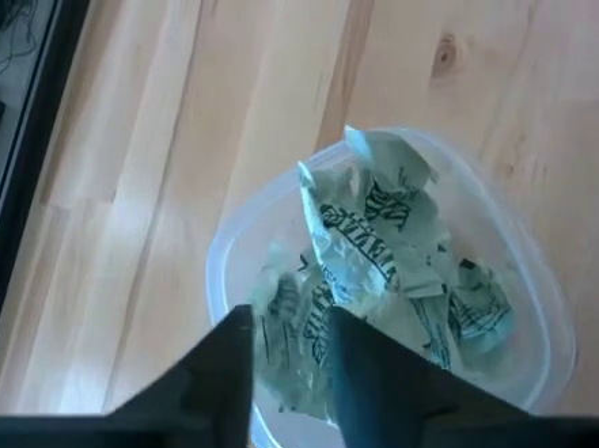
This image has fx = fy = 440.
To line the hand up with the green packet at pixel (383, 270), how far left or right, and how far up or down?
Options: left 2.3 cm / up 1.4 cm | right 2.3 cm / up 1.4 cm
right 2.3 cm / up 1.4 cm
